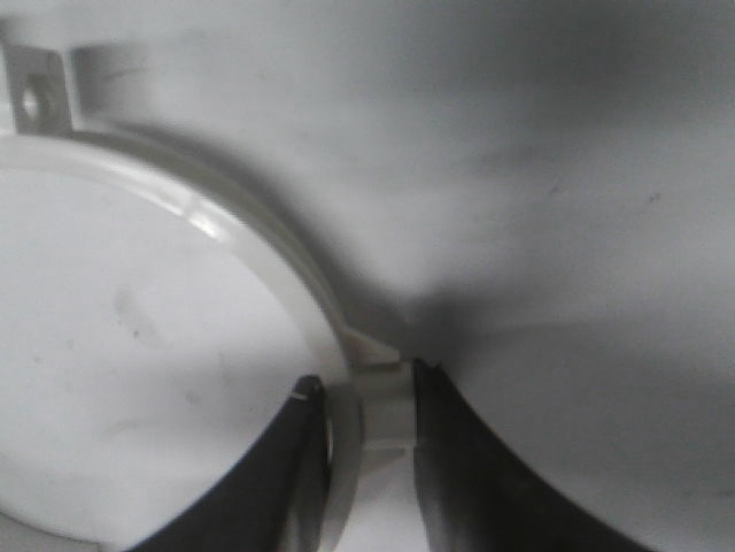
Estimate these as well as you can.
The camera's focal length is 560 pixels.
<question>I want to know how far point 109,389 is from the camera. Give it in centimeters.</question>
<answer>Around 14.1 centimetres.</answer>
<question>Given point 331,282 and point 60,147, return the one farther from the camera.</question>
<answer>Point 331,282.</answer>
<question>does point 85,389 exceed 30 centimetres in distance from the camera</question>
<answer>No.</answer>
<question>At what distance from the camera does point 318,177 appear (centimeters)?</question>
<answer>Around 12.3 centimetres.</answer>
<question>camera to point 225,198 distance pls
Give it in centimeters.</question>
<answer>Around 10.5 centimetres.</answer>
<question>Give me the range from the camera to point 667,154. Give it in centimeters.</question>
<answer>Around 11.5 centimetres.</answer>
